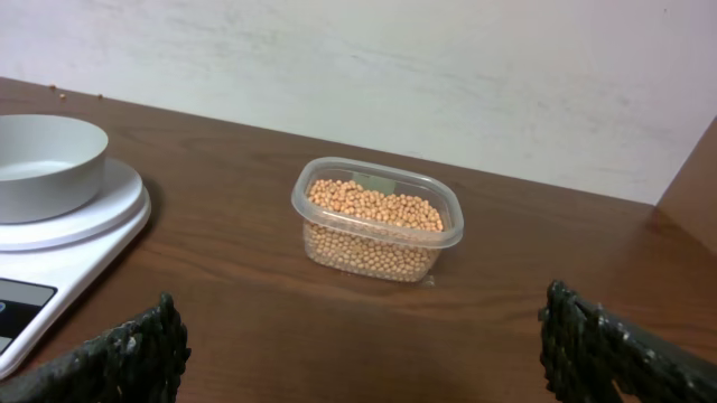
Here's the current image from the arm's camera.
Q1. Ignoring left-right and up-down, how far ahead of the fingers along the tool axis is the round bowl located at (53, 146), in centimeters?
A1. 25.1 cm

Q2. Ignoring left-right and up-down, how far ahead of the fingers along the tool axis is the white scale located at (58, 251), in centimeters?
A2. 16.3 cm

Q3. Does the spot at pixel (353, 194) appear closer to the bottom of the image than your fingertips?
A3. no

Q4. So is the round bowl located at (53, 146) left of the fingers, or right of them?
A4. left

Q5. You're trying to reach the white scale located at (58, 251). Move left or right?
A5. left

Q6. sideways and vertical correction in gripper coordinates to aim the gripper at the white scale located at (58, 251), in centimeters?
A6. 23.0 cm left, then 8.1 cm down

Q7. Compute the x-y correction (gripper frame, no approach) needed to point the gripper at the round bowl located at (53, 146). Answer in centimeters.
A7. 28.2 cm left, then 2.2 cm down

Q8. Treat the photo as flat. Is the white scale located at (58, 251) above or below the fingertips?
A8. above

